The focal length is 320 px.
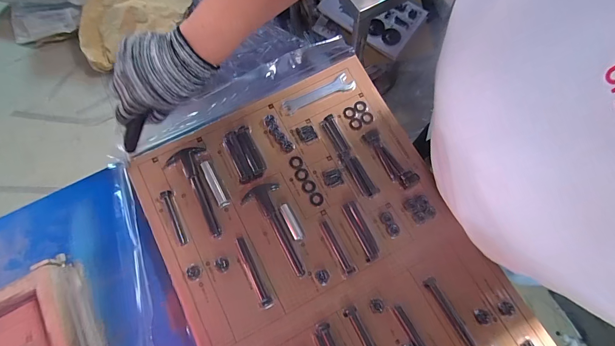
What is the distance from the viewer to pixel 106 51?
1.65 metres

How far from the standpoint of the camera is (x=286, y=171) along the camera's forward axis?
1.556ft

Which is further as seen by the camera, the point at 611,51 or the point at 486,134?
the point at 486,134

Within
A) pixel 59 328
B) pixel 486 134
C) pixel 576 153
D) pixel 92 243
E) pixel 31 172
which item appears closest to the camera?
pixel 576 153

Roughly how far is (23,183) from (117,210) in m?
1.75

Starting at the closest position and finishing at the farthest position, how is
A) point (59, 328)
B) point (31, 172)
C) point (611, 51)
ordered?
point (611, 51)
point (59, 328)
point (31, 172)

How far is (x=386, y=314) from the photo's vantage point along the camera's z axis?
41.4 cm

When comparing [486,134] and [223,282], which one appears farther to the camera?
[223,282]

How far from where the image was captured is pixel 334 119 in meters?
0.50

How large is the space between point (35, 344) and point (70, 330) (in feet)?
0.21

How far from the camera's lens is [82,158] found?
172.0 centimetres

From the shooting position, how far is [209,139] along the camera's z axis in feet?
1.59

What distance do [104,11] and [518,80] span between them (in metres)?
1.98

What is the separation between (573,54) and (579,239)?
0.402 feet

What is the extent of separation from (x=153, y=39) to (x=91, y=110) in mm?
1557

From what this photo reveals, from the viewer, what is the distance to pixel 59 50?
181.9cm

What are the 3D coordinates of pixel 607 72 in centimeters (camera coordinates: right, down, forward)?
(17.7, -5.9, 19.3)

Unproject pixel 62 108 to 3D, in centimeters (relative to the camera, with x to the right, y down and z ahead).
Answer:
(-137.7, -36.1, 181.3)

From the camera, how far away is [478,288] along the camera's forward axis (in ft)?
1.42

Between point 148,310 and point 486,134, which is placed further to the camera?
point 148,310

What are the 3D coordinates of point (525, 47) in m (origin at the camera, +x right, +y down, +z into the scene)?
(0.150, -0.087, 0.225)

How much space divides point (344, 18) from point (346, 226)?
3.854 ft

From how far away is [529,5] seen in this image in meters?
0.21
